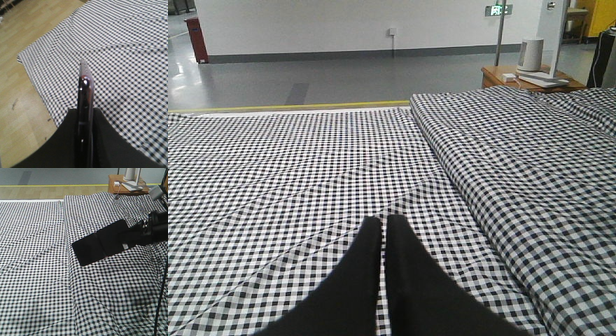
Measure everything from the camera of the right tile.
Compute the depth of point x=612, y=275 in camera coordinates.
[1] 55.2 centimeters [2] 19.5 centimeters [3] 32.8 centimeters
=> 1
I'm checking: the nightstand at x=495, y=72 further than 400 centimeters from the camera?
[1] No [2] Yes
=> 1
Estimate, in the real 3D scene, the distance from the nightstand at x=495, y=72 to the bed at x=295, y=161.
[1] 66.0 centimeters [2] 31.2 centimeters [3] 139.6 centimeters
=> 3
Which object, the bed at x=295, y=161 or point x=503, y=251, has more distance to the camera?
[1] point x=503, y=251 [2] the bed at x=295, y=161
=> 2
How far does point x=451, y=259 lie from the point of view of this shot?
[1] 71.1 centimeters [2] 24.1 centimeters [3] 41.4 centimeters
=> 1
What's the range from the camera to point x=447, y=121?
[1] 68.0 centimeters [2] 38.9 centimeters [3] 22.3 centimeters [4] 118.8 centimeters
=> 4
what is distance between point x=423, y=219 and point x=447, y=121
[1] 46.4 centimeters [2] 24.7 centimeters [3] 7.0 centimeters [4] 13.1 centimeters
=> 1
